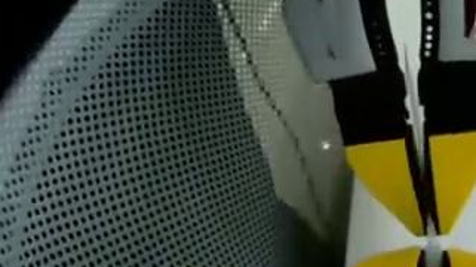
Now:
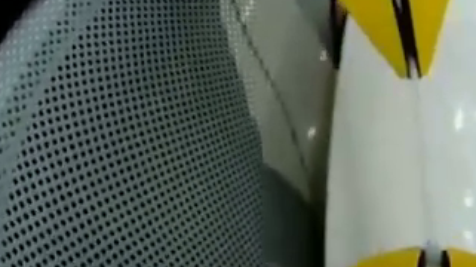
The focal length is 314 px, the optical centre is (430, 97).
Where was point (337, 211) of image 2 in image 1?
out of view
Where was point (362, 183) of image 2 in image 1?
out of view
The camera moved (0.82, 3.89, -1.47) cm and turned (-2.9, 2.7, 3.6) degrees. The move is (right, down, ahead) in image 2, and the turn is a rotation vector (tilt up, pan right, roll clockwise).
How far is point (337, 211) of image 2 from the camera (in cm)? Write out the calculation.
Match in image 1: out of view, so can't triangulate
Depth by eye ≈ 16.6 cm
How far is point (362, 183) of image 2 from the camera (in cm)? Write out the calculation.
Match in image 1: out of view, so can't triangulate
Depth by eye ≈ 18.1 cm
